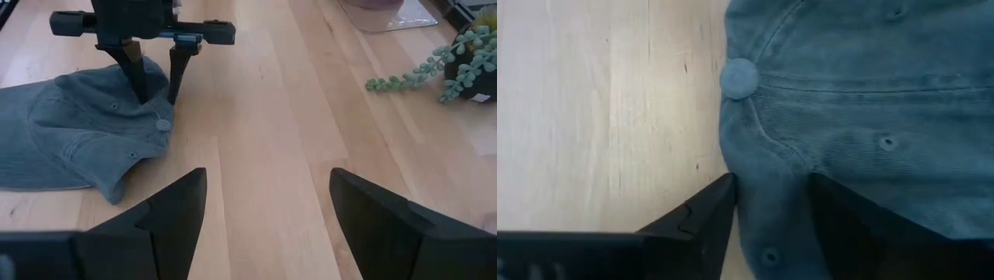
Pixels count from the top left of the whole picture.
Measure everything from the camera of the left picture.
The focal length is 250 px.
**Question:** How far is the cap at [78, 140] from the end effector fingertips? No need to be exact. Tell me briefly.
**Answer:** About 8in from the cap at [78, 140].

